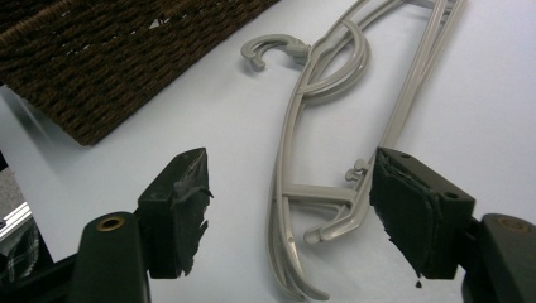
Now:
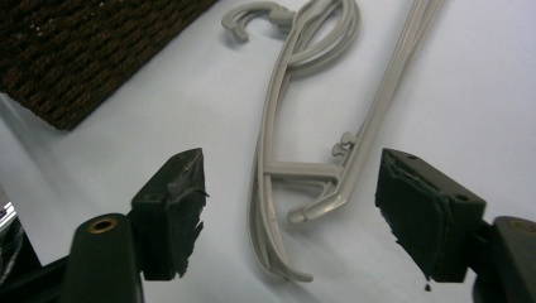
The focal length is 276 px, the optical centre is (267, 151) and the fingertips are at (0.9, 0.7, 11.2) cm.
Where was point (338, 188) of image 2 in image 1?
[352, 212]
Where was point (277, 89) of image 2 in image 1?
[294, 115]
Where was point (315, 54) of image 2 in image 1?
[329, 85]
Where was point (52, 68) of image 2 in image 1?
[83, 88]
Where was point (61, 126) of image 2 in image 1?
[84, 142]
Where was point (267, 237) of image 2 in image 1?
[285, 255]
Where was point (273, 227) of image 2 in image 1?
[291, 246]
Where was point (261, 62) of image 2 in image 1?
[277, 89]
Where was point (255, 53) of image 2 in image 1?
[272, 81]
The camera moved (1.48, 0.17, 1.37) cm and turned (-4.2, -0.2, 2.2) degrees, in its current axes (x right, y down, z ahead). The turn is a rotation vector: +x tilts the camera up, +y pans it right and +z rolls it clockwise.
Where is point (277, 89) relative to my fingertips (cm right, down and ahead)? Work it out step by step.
In image 1: (294, 115)
Lens distortion: small
Without the rotation = (294, 115) rotated by (4.2, 0.2, -2.2) degrees = (294, 93)
Parallax in x = 294 - 277 = 17 px
Pixels from centre = 294 - 267 = 27 px
Depth = (focal length * move right - pixels from centre * move ahead) / parallax = (276 * 1.48 - 27 * 1.37) / 17 = (408.48 - 36.99) / 17 = 371.49 / 17 = 21.9 cm
Right of the camera = (x - centre x) * depth / focal length = (277 - 267) * 21.9 / 276 = 0.8 cm
Down from the camera = (y - centre y) * depth / focal length = (89 - 151) * 21.9 / 276 = -4.9 cm
Offset = (right, down, depth) - fingertips = (0.8, -4.9, 21.9) - (0.9, 0.7, 11.2) = (-0.1, -5.6, 10.7) cm
Would the fingertips close on that exact spot? no
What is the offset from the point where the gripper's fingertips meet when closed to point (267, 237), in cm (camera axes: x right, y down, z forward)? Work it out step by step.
In image 1: (285, 255)
Lens distortion: small
Without the rotation = (285, 255) rotated by (4.2, 0.2, -2.2) degrees = (289, 232)
Parallax in x = 289 - 267 = 22 px
Pixels from centre = 289 - 267 = 22 px
Depth = (focal length * move right - pixels from centre * move ahead) / parallax = (276 * 1.48 - 22 * 1.37) / 22 = (408.48 - 30.14) / 22 = 378.34 / 22 = 17.2 cm
Right of the camera = (x - centre x) * depth / focal length = (267 - 267) * 17.2 / 276 = 0.0 cm
Down from the camera = (y - centre y) * depth / focal length = (237 - 151) * 17.2 / 276 = 5.4 cm
Offset = (right, down, depth) - fingertips = (0.0, 5.4, 17.2) - (0.9, 0.7, 11.2) = (-0.9, 4.7, 6.0) cm
Would the fingertips close on that exact spot? no
